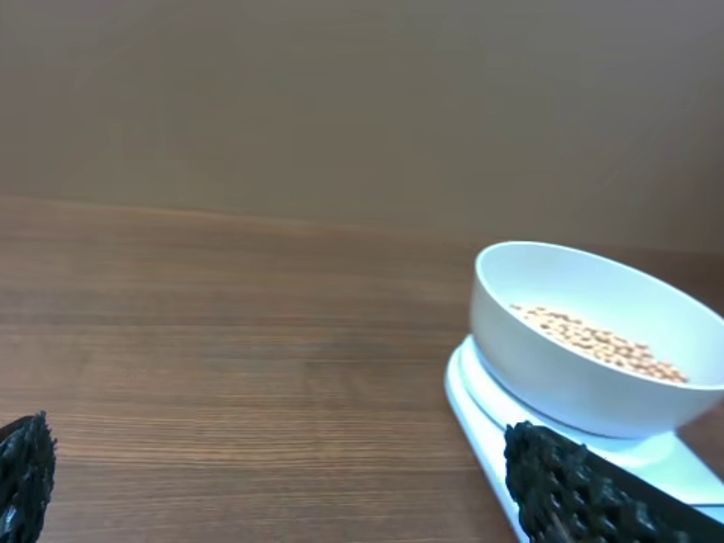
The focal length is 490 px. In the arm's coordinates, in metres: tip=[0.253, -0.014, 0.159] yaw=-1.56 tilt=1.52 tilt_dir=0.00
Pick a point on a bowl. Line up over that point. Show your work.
Bowl: at (607, 340)
Spot straight below the gripper: below the image
Offset right in the image ≈ 0.260 m
Offset up in the image ≈ 0.236 m
Image right, in the arm's axes = (cos(yaw), sin(yaw)) = (cos(-1.56), sin(-1.56)) = (0.011, -1.000)
Image up, in the arm's axes = (-sin(yaw), cos(yaw)) = (1.000, 0.011)
Move = offset right × image right + offset up × image up = 0.260 × (0.011, -1.000) + 0.236 × (1.000, 0.011) = (0.239, -0.257) m
New position = tip + move = (0.253, -0.014) + (0.239, -0.257) = (0.492, -0.271) m
Length of the move = √(0.239² + (-0.257)²) = 0.351 m
Lined up to begin with (within 0.02 m)? 0.351 ≥ 0.02, so no
